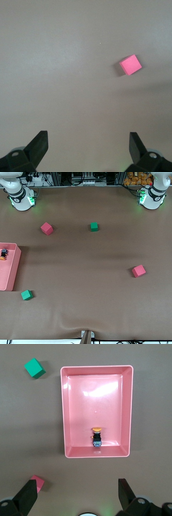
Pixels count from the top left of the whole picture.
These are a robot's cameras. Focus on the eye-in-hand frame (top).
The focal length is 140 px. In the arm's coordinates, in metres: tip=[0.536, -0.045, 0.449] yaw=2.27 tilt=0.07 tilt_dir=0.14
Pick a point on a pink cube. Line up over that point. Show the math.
Pink cube: at (131, 64)
Where the gripper would land: (98, 86)
Offset right in the image ~ 0.129 m
Offset up in the image ~ 0.093 m
Image right, in the arm's axes = (cos(yaw), sin(yaw)) = (cos(2.27), sin(2.27)) = (-0.644, 0.765)
Image up, in the arm's axes = (-sin(yaw), cos(yaw)) = (-0.765, -0.644)
Move = offset right * image right + offset up * image up = 0.129 * (-0.644, 0.765) + 0.093 * (-0.765, -0.644) = (-0.154, 0.039) m
Target = tip + move = (0.536, -0.045) + (-0.154, 0.039) = (0.382, -0.006) m
Distance to move = sqrt((-0.154)**2 + 0.039**2) = 0.159 m
Already lined up (within 0.02 m)? 0.159 >= 0.02, so no
